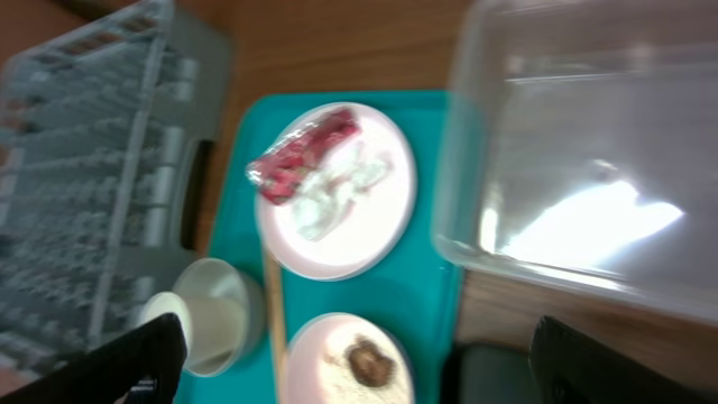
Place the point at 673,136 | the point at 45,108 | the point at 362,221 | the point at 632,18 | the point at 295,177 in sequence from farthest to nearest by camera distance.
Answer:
1. the point at 45,108
2. the point at 295,177
3. the point at 362,221
4. the point at 673,136
5. the point at 632,18

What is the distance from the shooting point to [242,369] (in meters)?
0.407

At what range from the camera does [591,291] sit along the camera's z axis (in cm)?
26.8

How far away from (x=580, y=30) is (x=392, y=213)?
0.674 ft

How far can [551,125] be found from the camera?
305 mm

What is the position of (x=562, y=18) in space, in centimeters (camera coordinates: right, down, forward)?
(14.0, -12.4, 24.5)

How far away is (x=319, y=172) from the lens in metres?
0.404

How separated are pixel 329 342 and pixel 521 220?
0.206 meters

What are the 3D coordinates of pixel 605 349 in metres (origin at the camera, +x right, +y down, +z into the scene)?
(0.050, 0.030, 0.072)

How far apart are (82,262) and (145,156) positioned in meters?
0.265

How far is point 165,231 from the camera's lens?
0.450 metres

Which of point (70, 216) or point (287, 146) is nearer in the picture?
point (287, 146)

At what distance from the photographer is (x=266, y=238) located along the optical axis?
0.401 m

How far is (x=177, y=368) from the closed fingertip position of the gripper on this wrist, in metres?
0.047

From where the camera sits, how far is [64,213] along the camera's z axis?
2.031ft

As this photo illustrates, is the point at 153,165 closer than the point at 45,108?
Yes

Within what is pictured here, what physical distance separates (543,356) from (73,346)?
0.621m

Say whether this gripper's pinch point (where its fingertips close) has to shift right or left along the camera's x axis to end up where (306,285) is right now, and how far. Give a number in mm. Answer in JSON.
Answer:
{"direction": "left", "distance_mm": 52}

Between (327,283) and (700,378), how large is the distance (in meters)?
0.293

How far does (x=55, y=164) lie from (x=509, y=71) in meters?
0.767

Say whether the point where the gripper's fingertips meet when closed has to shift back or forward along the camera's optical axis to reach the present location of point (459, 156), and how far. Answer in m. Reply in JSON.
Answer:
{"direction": "forward", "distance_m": 0.151}

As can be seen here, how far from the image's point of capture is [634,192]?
0.268 metres

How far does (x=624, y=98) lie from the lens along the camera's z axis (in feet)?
0.927

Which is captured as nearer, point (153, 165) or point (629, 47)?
point (629, 47)

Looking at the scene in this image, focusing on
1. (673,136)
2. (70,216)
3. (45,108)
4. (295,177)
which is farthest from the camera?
(45,108)

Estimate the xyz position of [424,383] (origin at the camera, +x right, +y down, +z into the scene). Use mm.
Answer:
(59, 157, 312)

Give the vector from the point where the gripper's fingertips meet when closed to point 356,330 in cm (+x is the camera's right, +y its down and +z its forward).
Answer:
(0.1, 8.4, 23.8)
